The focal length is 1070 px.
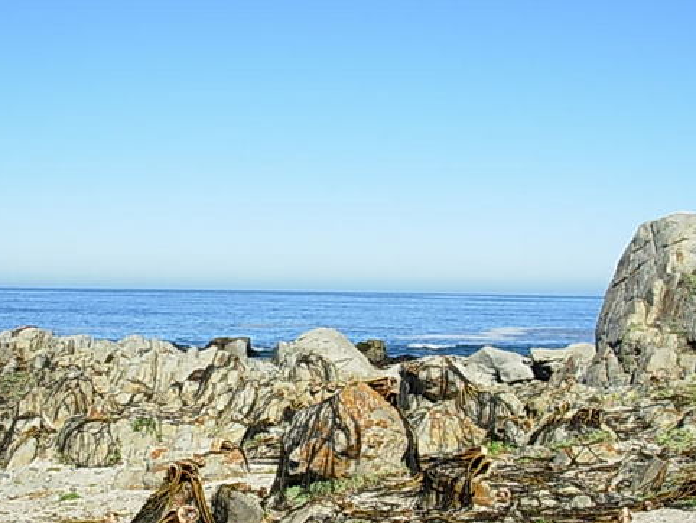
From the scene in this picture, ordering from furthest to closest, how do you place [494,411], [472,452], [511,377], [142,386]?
[511,377], [142,386], [494,411], [472,452]

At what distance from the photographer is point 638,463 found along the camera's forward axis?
1369cm

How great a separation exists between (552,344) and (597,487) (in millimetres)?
53267

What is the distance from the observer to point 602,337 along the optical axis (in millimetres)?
31398

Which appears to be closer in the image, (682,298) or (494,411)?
(494,411)

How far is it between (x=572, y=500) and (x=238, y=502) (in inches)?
156

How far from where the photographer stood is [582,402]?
21.3 m

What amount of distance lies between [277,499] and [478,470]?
2.87 meters

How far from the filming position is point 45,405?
75.6 feet

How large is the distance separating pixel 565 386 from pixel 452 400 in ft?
13.4

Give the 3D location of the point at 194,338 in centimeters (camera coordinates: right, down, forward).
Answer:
(-943, 474, 6502)

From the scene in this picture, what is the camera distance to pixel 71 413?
22.7 metres

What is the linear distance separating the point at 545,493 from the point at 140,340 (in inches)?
834

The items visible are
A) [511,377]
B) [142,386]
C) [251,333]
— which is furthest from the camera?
[251,333]

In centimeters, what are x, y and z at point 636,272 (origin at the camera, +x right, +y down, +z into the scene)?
(821, 33, 3084)

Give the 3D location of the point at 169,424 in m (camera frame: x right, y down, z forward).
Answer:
(-3.44, 3.13, 20.32)

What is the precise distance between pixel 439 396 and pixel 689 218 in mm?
12715

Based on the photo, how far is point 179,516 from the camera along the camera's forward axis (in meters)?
10.5

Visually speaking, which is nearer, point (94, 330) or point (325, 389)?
point (325, 389)

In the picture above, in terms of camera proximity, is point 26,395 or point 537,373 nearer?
point 26,395

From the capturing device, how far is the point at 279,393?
75.3 ft

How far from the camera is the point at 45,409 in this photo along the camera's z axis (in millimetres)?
22843

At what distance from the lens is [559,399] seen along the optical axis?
2212 centimetres
